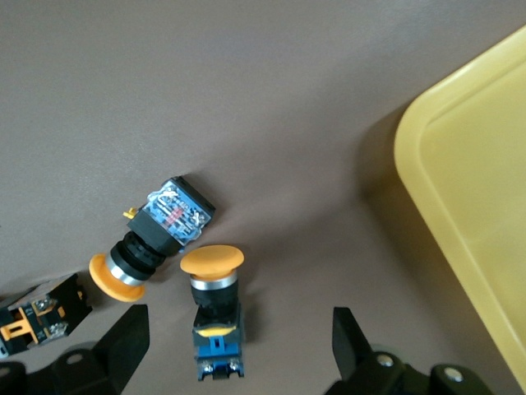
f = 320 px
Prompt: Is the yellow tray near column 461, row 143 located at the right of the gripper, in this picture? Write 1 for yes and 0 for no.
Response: 1

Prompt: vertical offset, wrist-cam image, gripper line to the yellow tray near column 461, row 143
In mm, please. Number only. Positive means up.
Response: 91

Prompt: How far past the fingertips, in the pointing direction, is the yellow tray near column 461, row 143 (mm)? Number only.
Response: 56

